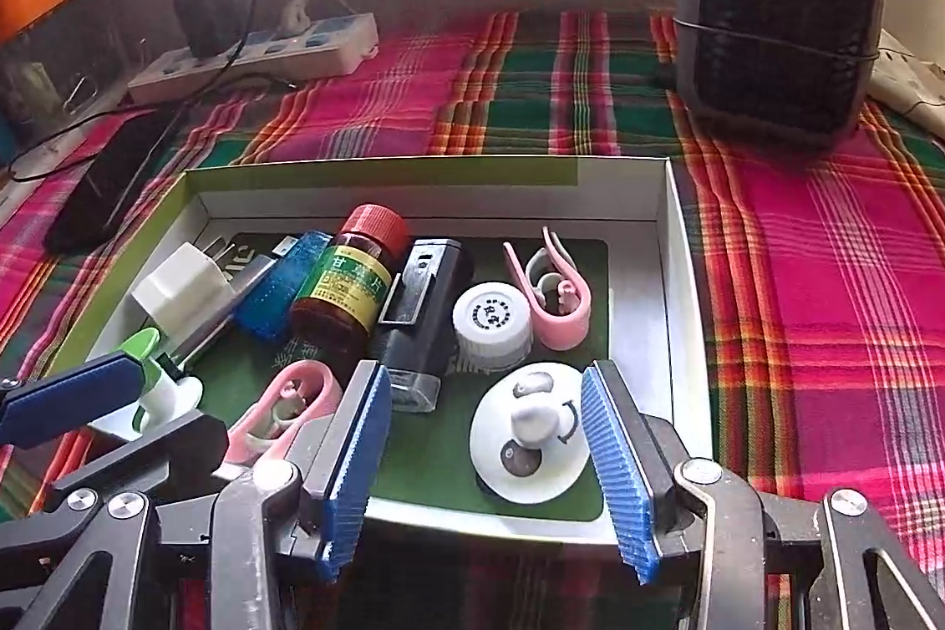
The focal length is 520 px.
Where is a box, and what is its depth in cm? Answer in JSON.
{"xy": [607, 206], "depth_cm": 21.8}
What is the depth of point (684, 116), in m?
0.292
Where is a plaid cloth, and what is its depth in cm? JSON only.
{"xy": [886, 349], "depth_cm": 16.0}
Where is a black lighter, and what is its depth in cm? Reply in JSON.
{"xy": [412, 342], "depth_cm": 17.0}
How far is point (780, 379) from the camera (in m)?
0.162
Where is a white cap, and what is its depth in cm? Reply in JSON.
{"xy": [491, 316], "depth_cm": 17.4}
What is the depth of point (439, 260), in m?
0.193
